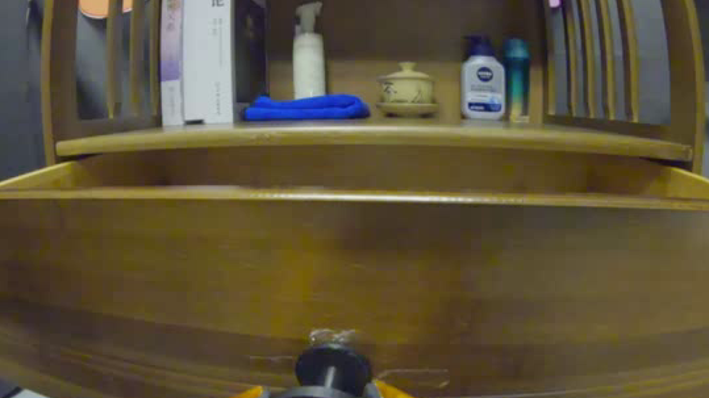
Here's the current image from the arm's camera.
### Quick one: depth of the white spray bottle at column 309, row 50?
Maybe 56.4 cm.

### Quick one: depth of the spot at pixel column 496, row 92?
Maybe 57.4 cm.

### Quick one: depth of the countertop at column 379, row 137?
Maybe 28.3 cm.

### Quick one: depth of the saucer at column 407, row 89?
Maybe 54.0 cm.

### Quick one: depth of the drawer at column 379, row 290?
Maybe 13.1 cm.

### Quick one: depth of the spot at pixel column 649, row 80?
Maybe 77.2 cm.

